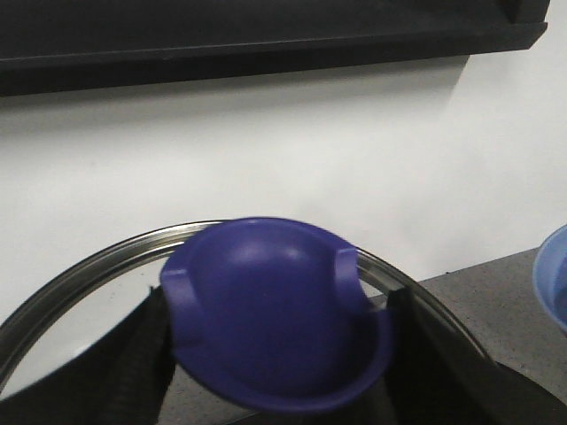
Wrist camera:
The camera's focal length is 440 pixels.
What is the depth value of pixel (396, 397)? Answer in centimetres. 10.3 centimetres
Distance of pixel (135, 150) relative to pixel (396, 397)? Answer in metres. 0.301 metres
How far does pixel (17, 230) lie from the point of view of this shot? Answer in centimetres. 34.5 centimetres
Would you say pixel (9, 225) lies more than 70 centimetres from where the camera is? no
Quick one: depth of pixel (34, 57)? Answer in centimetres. 25.0 centimetres
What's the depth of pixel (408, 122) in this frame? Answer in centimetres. 45.0 centimetres
